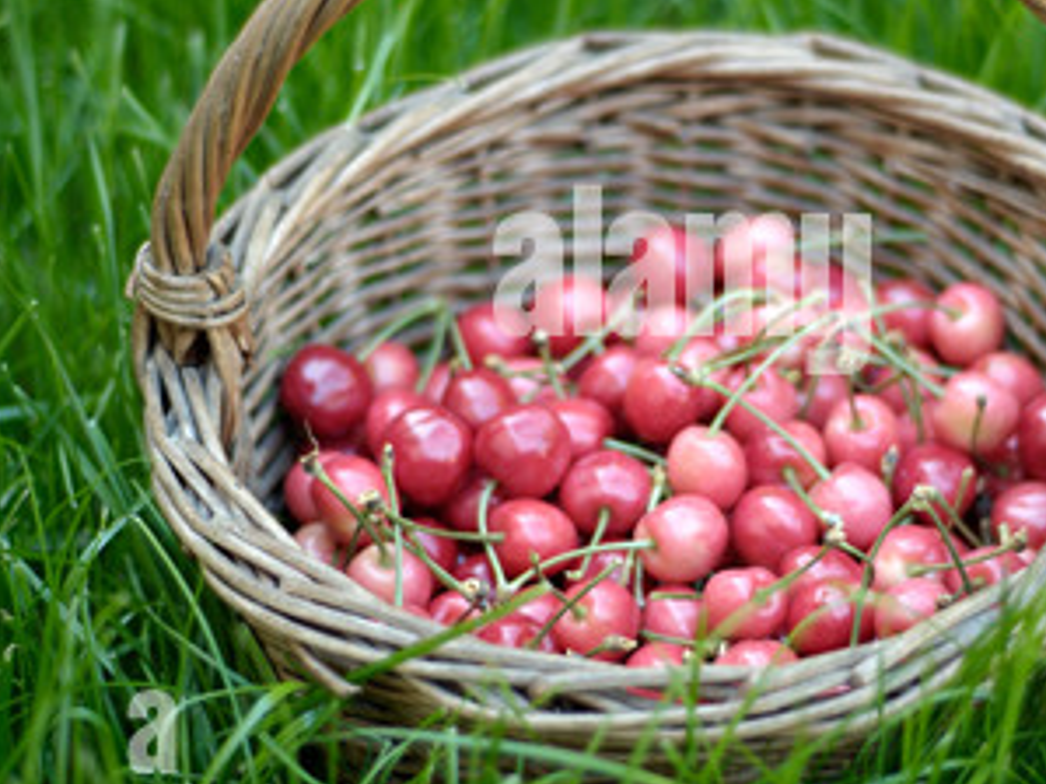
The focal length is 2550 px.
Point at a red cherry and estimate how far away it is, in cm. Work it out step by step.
Position in the image: (428, 453)
Endpoints: (425, 407), (435, 505)
Span in the image = √((435 - 425)² + (505 - 407)²) = 99 px
Real span ≈ 2.3 cm
Distance = focal length × real span / span in the image = 2550 × 2.3 / 99 = 59.2 cm
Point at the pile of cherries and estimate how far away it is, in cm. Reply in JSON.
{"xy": [687, 456], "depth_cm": 60.8}
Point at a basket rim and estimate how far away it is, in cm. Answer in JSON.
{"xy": [369, 610], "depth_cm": 51.7}
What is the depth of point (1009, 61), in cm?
71.7
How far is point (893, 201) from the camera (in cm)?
67.6
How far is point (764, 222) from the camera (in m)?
0.664
